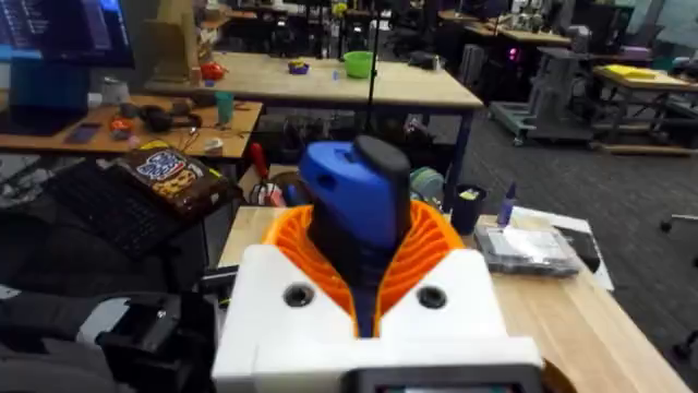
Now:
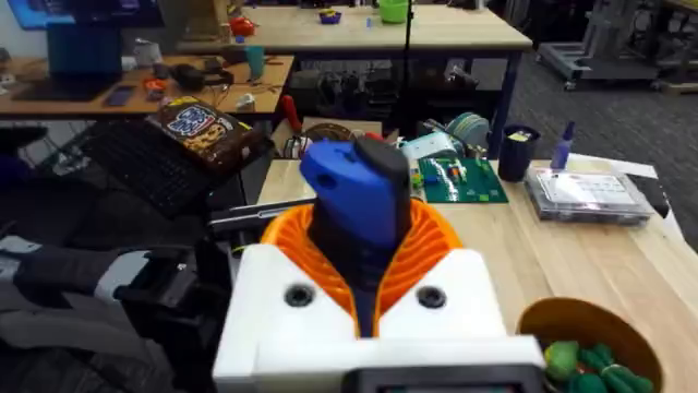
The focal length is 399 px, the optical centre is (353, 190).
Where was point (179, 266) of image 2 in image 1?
[159, 314]
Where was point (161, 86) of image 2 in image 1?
[128, 126]
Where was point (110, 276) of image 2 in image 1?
[92, 323]
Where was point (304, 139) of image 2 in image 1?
[271, 185]
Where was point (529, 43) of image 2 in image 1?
[480, 104]
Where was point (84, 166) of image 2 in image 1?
[31, 199]
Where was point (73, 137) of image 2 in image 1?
[22, 169]
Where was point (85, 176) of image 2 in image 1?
[34, 210]
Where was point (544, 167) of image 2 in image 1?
[491, 222]
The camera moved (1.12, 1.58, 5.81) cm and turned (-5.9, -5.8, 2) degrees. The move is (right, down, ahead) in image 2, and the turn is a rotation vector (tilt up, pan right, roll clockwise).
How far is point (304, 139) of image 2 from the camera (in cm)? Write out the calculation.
In image 1: (271, 185)
Lens distortion: small
With the camera's turn undone = (271, 185) rotated by (5.9, 5.8, -2) degrees = (311, 146)
Parallax in x = 311 - 304 = 7 px, too small to triangulate
Depth ~ 109.3 cm
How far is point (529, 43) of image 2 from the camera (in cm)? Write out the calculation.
In image 1: (480, 104)
Lens distortion: small
With the camera's turn undone = (480, 104) rotated by (5.9, 5.8, -2) degrees = (527, 50)
Parallax in y = 50 - 43 = 7 px, too small to triangulate
Depth ~ 213.1 cm
